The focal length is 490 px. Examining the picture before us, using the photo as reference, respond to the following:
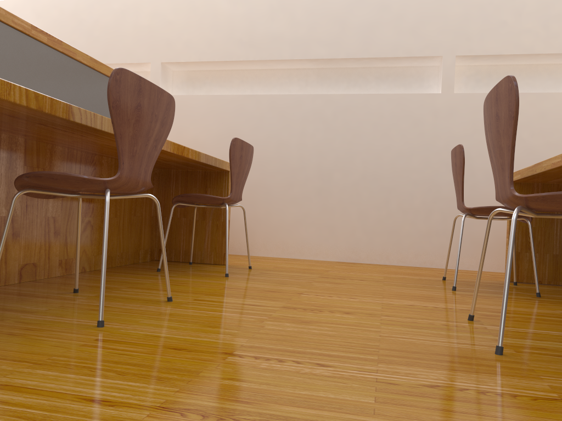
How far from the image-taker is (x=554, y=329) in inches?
58.5

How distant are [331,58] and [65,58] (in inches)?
77.1

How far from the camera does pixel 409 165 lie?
3396mm

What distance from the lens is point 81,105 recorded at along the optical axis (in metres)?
2.27

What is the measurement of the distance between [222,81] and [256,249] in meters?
1.40

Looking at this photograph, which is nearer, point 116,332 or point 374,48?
point 116,332

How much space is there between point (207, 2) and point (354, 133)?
5.05 ft

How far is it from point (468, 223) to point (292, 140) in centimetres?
136

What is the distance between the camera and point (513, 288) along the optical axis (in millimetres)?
2434

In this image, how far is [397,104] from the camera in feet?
11.2

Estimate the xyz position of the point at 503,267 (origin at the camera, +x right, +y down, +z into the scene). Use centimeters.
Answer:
(149, 38, 325)

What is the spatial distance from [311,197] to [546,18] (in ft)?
6.45

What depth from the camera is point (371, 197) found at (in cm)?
345

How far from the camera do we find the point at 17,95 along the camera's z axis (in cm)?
122

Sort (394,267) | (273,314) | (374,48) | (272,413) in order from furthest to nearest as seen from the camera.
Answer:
(374,48) → (394,267) → (273,314) → (272,413)

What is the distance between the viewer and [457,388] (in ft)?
2.98

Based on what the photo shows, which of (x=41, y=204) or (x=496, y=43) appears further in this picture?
(x=496, y=43)

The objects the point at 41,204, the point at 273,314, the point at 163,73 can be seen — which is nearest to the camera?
the point at 273,314

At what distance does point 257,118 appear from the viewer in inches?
143

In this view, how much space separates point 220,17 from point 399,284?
8.23 feet

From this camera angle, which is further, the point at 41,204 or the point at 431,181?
the point at 431,181

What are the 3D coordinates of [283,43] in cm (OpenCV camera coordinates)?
(2, -124, 361)

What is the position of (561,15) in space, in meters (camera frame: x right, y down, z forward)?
(1.85, -1.29, 3.21)
